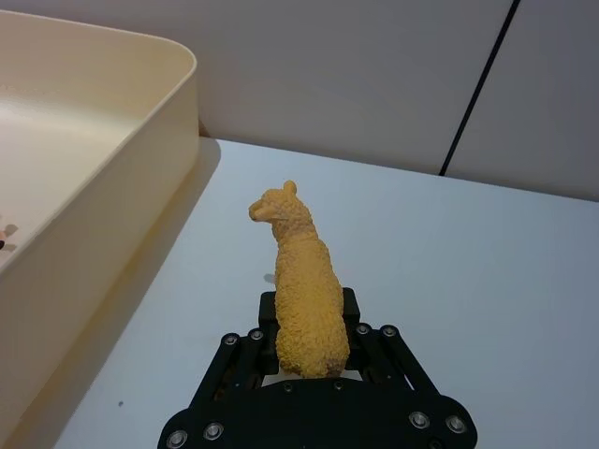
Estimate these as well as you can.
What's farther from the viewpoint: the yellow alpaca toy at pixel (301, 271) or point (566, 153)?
point (566, 153)
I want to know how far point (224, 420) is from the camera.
approx. 4.0 inches
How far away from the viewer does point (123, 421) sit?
approx. 6.6 inches
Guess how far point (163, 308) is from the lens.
approx. 8.1 inches
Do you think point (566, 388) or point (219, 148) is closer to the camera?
point (566, 388)
